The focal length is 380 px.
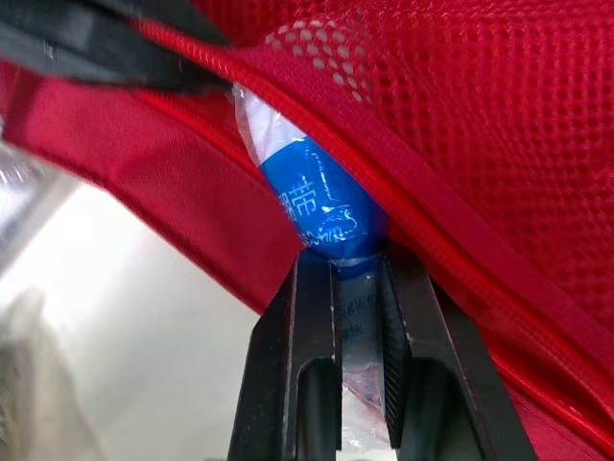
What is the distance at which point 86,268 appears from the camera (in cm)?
17.1

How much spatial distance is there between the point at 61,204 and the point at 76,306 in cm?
4.9

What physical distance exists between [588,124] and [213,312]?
14.8cm

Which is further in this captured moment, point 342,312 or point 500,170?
point 500,170

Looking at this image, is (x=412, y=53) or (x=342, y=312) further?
(x=412, y=53)

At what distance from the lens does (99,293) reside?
6.64 inches

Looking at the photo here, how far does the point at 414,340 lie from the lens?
0.200 ft

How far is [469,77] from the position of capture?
0.380 feet

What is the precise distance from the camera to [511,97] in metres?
0.118

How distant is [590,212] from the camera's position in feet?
0.365

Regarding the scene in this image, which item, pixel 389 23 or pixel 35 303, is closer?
pixel 389 23

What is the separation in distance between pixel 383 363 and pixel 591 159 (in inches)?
3.78

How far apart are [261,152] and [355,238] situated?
0.029 meters

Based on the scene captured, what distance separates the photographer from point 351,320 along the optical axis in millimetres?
79

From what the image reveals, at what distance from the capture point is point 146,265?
6.36 inches

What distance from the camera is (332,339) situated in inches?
2.43

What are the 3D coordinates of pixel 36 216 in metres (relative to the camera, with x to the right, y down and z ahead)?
(-0.130, -0.007, 0.179)

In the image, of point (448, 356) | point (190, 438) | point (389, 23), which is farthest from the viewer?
point (190, 438)

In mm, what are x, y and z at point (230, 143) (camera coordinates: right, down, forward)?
(-21, -24, 104)

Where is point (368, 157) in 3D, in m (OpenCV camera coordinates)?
(0.013, -0.015, 0.077)

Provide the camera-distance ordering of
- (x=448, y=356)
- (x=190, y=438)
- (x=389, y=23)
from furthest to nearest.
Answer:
(x=190, y=438) > (x=389, y=23) > (x=448, y=356)

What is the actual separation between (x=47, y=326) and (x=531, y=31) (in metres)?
0.230

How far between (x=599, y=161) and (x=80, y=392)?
0.222 metres
